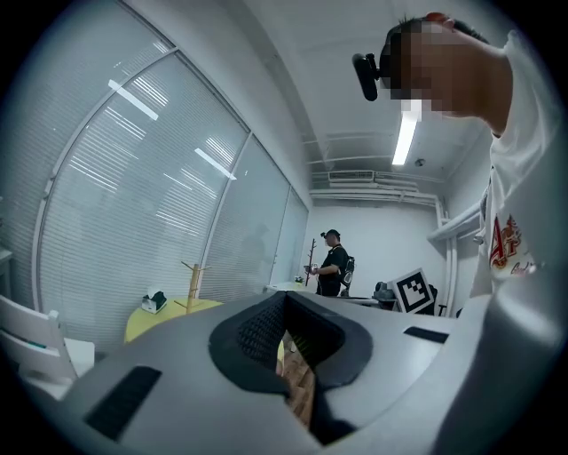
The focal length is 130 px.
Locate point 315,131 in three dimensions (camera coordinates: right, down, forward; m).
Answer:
(0.540, -1.658, 1.982)

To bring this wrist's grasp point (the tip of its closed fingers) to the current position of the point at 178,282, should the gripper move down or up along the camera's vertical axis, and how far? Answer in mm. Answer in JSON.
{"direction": "down", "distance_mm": 340}

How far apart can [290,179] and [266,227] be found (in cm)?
91.6

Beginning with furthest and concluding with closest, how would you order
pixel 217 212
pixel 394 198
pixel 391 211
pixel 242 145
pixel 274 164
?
pixel 391 211, pixel 394 198, pixel 274 164, pixel 242 145, pixel 217 212

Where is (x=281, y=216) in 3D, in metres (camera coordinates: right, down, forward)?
(-0.034, -0.161, 1.955)

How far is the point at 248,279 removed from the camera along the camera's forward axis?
1.42 meters

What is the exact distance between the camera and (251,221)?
1.41m

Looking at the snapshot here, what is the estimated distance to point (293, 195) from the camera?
2.25 meters

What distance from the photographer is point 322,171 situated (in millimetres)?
2901

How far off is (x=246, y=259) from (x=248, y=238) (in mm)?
231

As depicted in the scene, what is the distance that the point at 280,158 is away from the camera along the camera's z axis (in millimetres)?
1778

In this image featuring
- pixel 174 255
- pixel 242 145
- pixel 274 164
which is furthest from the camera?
pixel 274 164

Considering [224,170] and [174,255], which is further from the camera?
[224,170]

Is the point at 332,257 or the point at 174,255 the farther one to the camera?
the point at 332,257

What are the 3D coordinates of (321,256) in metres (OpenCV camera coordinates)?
(0.800, 0.619, 2.751)

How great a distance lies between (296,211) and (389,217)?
207.9 cm

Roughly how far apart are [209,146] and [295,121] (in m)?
1.89

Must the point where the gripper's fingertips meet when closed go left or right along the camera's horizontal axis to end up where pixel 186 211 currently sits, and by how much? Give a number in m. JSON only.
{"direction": "left", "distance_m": 0.691}

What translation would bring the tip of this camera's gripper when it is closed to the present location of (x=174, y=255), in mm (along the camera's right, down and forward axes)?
(-755, 139, 643)

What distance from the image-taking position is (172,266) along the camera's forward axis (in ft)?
2.43

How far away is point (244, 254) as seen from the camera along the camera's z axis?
135.4 cm

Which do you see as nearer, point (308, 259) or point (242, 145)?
point (242, 145)

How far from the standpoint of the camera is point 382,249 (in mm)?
2385

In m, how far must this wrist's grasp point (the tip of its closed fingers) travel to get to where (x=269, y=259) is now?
1.70

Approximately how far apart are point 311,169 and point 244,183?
213.6 centimetres

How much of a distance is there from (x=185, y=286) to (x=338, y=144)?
3.03 metres

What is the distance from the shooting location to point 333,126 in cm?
188.2
